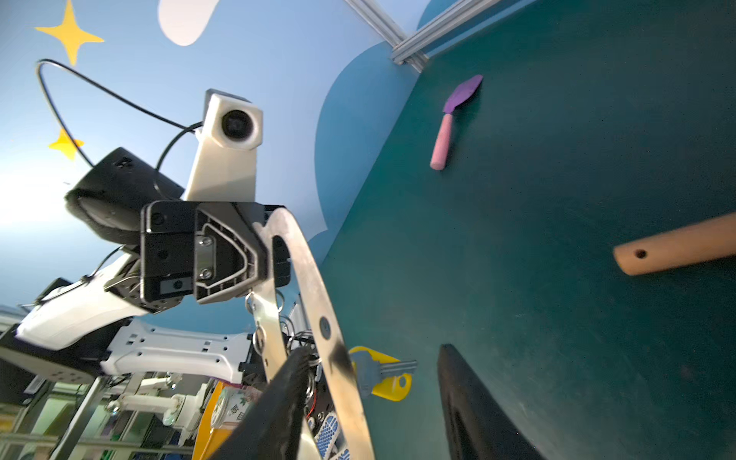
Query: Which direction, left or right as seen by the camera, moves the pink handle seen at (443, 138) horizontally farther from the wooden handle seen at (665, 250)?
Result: Left
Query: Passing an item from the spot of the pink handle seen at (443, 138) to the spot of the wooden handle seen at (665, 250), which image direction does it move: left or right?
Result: Right
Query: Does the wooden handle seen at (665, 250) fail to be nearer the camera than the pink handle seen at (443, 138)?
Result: No
